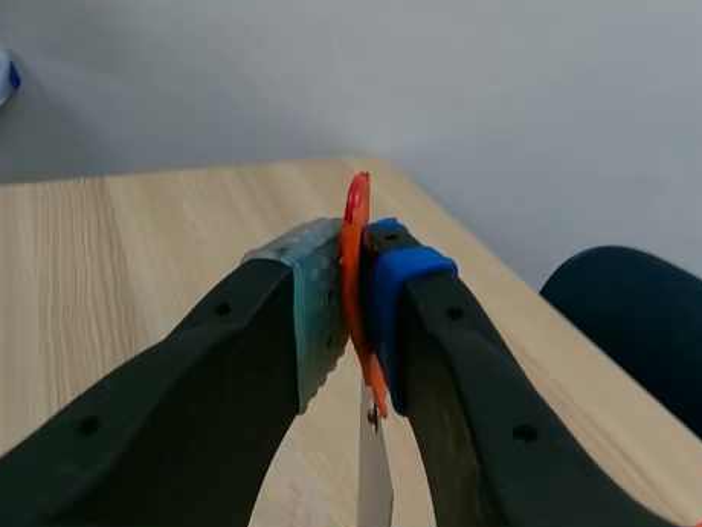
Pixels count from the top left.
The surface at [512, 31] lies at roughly 779 mm from the camera.
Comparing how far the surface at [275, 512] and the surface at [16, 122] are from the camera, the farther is the surface at [16, 122].
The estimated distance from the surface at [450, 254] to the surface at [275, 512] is 383 mm.
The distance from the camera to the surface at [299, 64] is 865 mm.
